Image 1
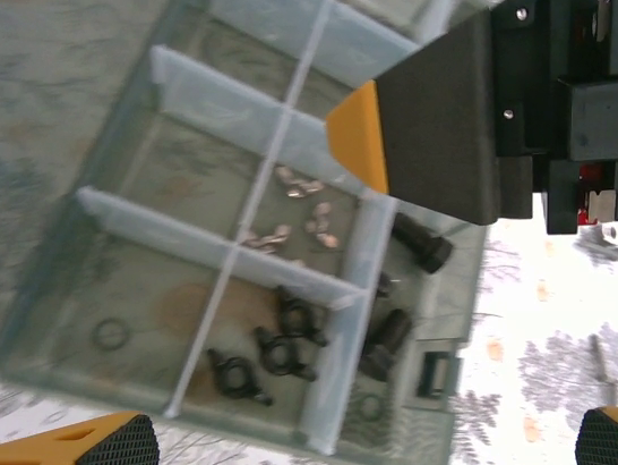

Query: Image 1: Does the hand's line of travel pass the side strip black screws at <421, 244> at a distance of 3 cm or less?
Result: No
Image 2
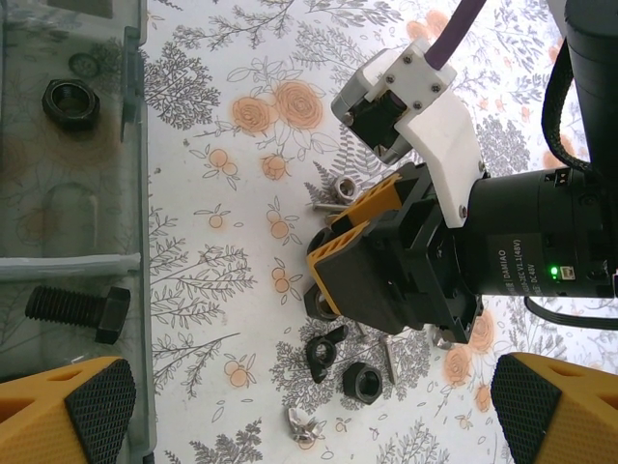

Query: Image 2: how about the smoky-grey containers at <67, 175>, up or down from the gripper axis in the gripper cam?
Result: Up
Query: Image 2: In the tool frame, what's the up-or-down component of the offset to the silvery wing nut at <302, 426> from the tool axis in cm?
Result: Down 13.5 cm
